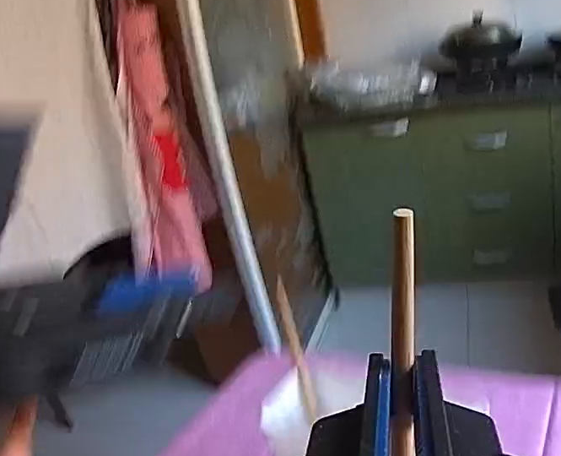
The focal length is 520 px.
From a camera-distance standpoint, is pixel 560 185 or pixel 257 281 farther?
pixel 560 185

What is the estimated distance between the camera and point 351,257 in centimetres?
203.8

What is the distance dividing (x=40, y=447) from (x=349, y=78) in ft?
5.887

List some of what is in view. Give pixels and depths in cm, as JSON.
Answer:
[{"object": "vertical round wooden chopstick", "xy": [402, 282], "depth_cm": 12.9}]

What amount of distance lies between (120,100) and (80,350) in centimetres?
125.2

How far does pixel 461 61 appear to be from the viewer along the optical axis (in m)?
1.800

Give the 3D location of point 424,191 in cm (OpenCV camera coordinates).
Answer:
(51.3, -13.4, 181.0)

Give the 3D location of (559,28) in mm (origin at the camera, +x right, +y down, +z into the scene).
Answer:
(1138, -870, 1854)

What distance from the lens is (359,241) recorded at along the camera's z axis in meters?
1.993

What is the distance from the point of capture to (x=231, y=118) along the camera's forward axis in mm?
1448

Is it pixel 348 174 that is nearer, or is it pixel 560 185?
pixel 560 185

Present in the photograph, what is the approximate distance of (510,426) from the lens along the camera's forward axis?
1.463 ft

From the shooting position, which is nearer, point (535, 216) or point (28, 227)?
point (28, 227)

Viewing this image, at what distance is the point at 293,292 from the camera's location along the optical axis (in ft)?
5.833

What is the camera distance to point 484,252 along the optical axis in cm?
183.5

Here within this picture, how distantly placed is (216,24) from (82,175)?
546 mm

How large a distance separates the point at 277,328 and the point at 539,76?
51.52 inches

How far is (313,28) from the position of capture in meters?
2.147
